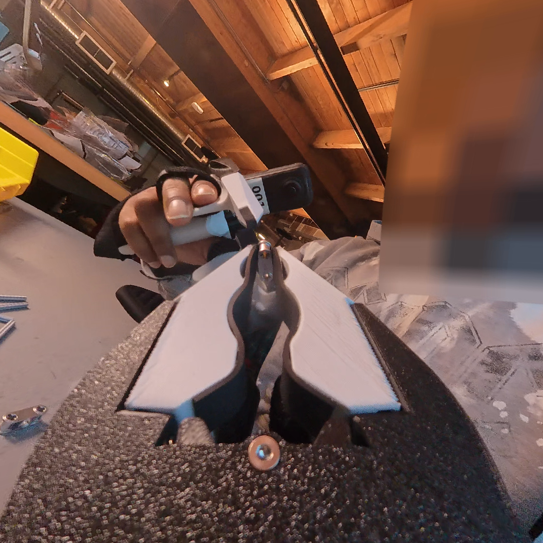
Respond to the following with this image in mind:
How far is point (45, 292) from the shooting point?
30.5 cm

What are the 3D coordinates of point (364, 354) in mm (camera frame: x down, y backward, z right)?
(24, -77, 26)

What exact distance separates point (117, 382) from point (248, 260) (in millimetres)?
67

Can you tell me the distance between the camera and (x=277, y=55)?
385.4 centimetres

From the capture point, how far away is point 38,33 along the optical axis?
33.23 inches

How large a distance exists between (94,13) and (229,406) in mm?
7557

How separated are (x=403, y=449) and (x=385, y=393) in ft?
0.042

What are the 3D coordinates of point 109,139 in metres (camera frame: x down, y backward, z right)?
(-0.313, -0.659, -0.385)

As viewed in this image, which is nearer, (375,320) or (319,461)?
(319,461)

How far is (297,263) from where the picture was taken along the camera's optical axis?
119 millimetres

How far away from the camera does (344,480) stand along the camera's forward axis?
47mm

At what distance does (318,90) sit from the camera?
3931 millimetres

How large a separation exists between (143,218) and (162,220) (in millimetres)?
15

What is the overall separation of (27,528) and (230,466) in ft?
0.112

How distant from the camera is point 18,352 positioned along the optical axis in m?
0.204

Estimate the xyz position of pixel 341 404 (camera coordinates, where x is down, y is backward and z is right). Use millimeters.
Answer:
(31, -64, 16)

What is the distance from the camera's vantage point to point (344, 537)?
0.041 meters

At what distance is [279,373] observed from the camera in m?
0.355

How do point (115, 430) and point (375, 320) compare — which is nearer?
point (115, 430)
